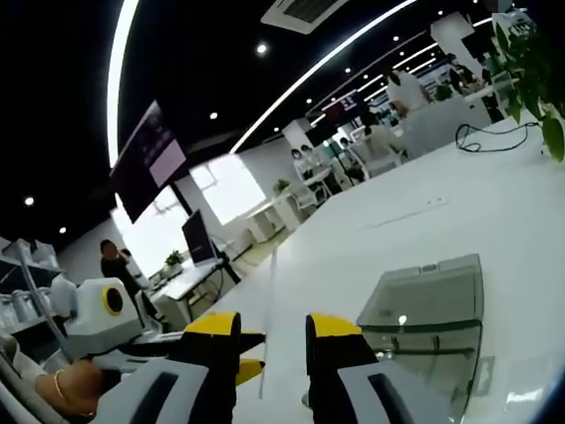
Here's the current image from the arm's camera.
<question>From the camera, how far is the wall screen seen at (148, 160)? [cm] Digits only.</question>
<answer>81</answer>
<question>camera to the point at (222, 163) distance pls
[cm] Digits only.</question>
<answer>552</answer>
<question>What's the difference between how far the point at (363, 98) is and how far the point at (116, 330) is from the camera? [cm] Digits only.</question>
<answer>228</answer>
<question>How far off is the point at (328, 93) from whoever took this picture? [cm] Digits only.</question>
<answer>510</answer>
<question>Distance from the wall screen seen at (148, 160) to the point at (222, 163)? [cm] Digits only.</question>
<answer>494</answer>
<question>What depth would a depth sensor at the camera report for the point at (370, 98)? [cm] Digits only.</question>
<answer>526</answer>
